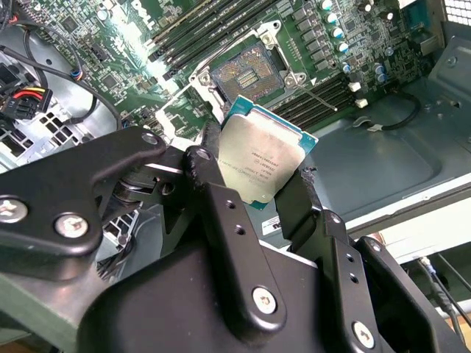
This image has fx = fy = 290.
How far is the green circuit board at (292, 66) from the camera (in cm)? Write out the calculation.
Actual span ~ 34.2 cm
Edge pixels: (84, 66), (429, 66)
Apparent span = 429 - 84 = 345 px
Depth = focal length * actual span / apparent span = 290 * 34.2 / 345 = 28.7 cm
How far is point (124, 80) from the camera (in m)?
0.297
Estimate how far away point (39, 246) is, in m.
0.053
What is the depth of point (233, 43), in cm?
27.3
